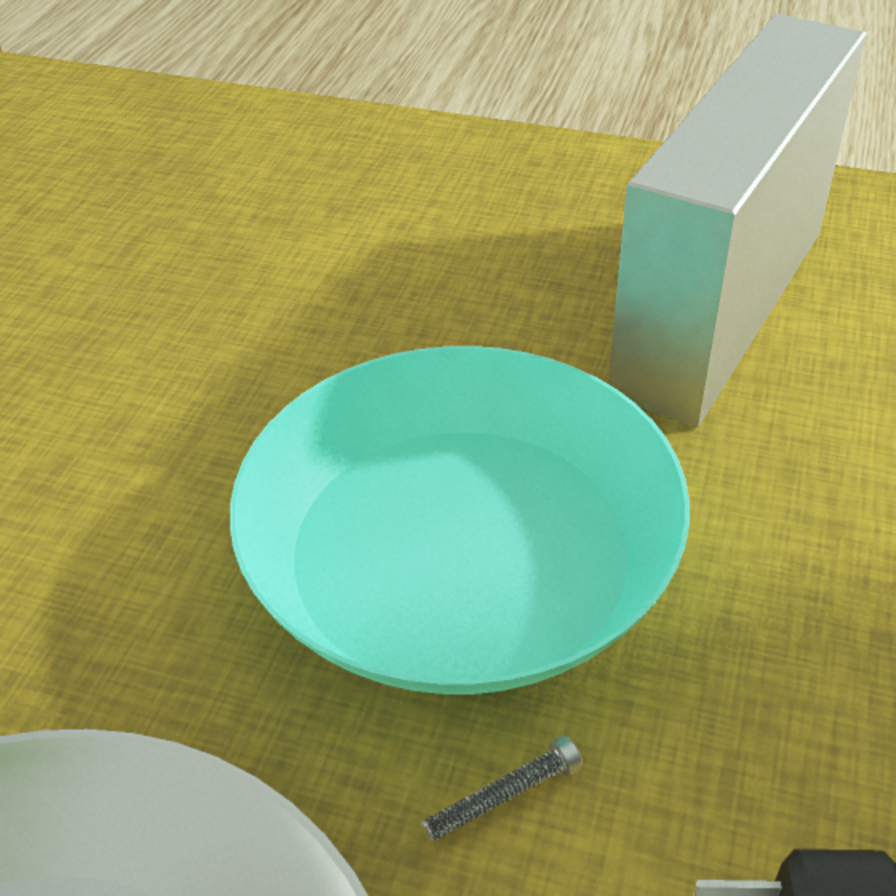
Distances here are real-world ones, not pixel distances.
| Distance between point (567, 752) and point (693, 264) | 144 millimetres |
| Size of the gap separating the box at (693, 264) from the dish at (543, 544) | 23 millimetres |
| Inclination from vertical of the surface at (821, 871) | 84° |
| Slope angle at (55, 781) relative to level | 27° |
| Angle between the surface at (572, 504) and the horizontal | 0° |
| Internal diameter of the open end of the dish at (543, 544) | 123 millimetres |
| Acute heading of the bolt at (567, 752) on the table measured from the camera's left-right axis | 30° |
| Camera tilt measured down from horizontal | 45° |
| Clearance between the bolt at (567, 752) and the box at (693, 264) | 127 millimetres |
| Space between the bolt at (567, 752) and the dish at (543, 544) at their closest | 14 millimetres |
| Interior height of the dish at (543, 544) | 24 millimetres |
